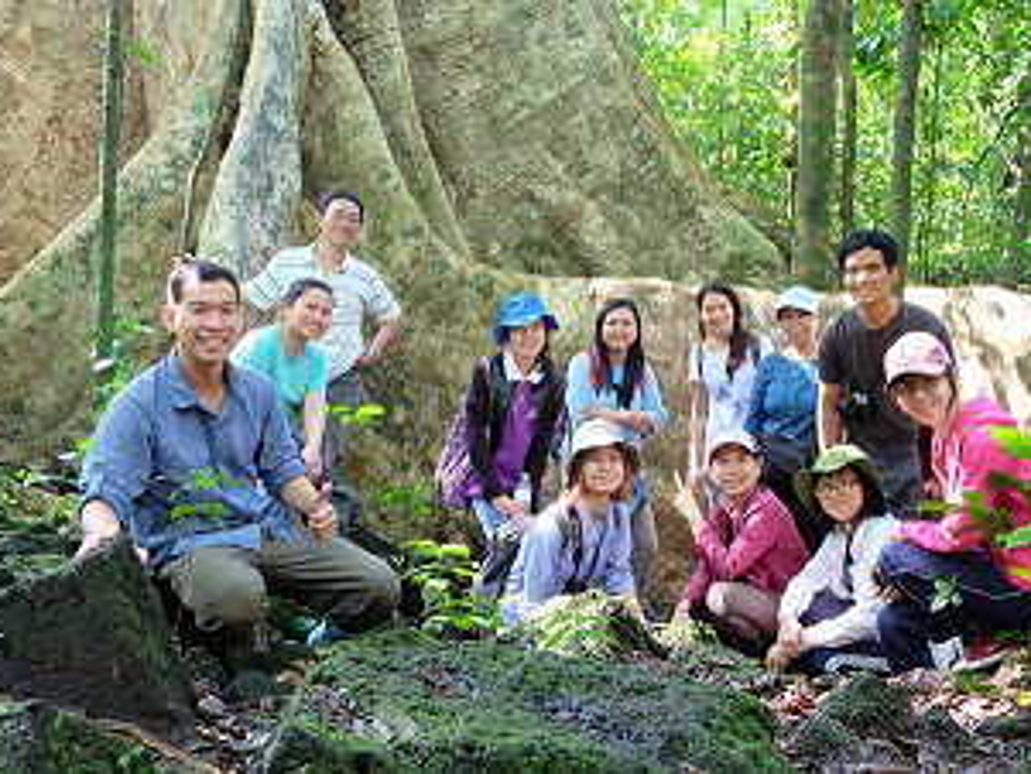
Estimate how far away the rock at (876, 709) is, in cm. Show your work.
Edges: (829, 691), (915, 737)
Physical span ~ 27.1 cm
Span in pixels = sqrt((915 - 829)**2 + (737 - 691)**2) = 98 px
Focal length ~ 1410 px
Distance from the camera = focal length * physical span / span in pixels = 1410 * 27.1 / 98 = 389.9 cm
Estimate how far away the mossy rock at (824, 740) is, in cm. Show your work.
Edges: (788, 738), (862, 750)
Physical span ~ 19.4 cm
Span in pixels = sqrt((862 - 788)**2 + (750 - 738)**2) = 75 px
Distance from the camera = focal length * physical span / span in pixels = 1410 * 19.4 / 75 = 364.7 cm
